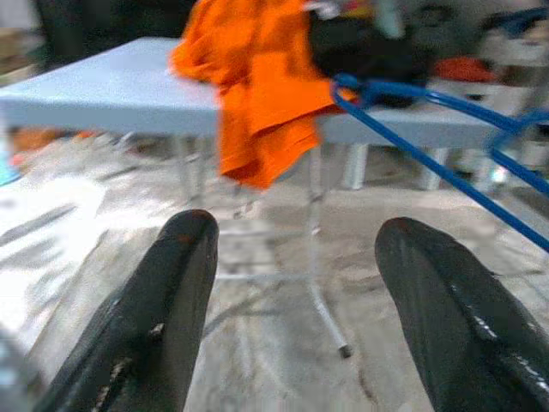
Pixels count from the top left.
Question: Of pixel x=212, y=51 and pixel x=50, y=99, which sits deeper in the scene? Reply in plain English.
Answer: Pixel x=212, y=51, it's more distant.

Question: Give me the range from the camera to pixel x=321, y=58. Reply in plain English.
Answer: Roughly 530 mm from the viewpoint.

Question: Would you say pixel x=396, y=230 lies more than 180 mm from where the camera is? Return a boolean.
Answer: False

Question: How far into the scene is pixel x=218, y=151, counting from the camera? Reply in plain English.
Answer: It's roughly 482 mm from the lens.

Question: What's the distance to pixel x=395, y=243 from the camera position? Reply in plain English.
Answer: 91 mm from the camera.

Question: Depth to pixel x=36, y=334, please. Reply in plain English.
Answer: Pixel x=36, y=334 sits about 944 mm away.

